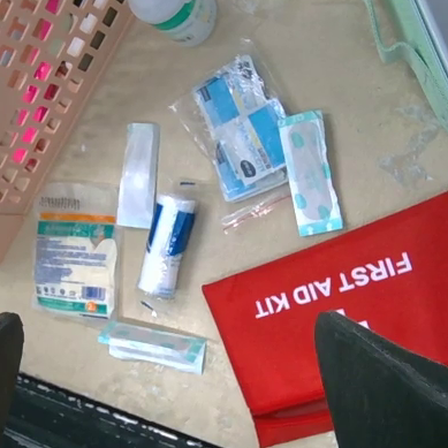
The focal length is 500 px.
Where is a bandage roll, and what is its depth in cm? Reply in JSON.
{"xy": [172, 226], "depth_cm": 39.5}
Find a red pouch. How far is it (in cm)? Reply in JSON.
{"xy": [392, 273], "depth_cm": 33.6}
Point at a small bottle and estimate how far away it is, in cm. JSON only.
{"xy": [175, 7], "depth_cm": 34.6}
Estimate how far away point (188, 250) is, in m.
0.421
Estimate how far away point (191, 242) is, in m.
0.419
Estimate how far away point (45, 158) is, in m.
0.459
